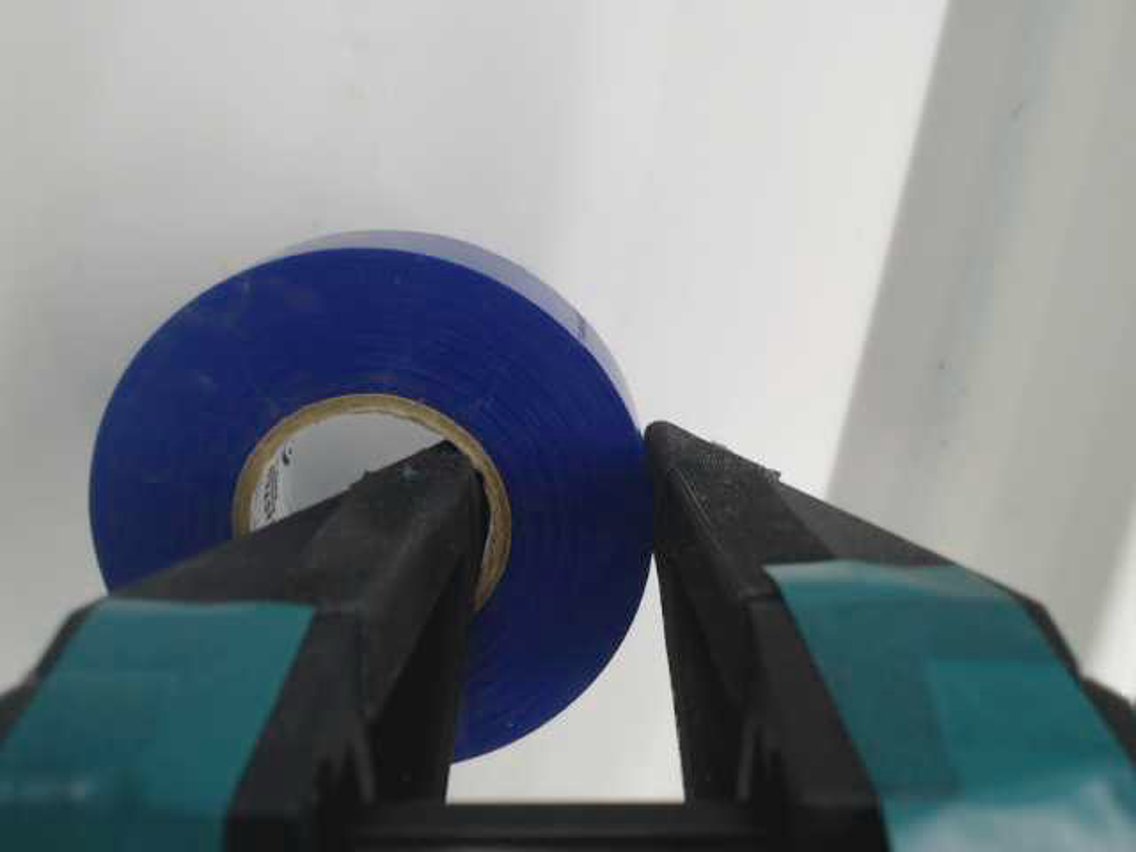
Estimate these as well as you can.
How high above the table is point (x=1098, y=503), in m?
About 0.033 m.
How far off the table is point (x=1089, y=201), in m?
About 0.017 m.
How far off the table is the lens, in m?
About 0.192 m.
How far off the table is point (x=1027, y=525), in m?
About 0.022 m.
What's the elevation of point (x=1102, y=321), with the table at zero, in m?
About 0.025 m.
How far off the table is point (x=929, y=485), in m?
About 0.000 m.
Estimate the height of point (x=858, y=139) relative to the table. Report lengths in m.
About 0.000 m.
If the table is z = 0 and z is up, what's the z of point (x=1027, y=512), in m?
About 0.021 m.
